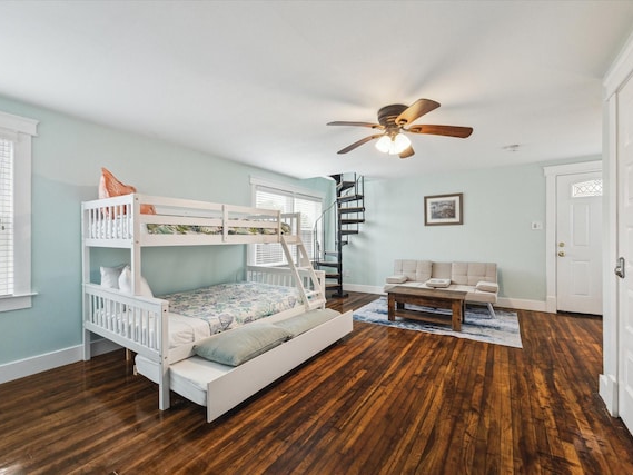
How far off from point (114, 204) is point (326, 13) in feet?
6.85

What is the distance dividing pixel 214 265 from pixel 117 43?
267cm

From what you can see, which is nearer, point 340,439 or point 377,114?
point 340,439

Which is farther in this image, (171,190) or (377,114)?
(171,190)

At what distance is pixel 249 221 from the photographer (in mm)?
2925

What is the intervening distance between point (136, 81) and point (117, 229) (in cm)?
113

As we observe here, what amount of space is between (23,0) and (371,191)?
501 cm

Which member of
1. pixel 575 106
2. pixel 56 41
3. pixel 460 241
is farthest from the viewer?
pixel 460 241

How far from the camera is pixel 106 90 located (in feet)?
7.42

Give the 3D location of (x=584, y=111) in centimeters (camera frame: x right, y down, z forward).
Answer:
(245, -115, 253)

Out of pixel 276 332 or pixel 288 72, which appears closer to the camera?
pixel 288 72

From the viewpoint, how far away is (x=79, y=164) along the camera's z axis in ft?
9.18

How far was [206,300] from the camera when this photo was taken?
3035mm

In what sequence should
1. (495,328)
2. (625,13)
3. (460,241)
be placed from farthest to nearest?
(460,241)
(495,328)
(625,13)

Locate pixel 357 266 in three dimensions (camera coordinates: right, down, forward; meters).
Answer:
(0.87, 0.60, 5.97)

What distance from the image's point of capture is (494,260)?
15.2ft

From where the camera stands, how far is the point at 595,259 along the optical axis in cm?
387

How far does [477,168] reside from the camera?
4649mm

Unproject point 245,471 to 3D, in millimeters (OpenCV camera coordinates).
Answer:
(-349, 1153, 1427)

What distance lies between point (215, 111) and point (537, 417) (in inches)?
132

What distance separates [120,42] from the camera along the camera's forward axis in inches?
67.2

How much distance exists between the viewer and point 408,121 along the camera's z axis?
2304 millimetres

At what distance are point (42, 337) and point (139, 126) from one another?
6.96 feet
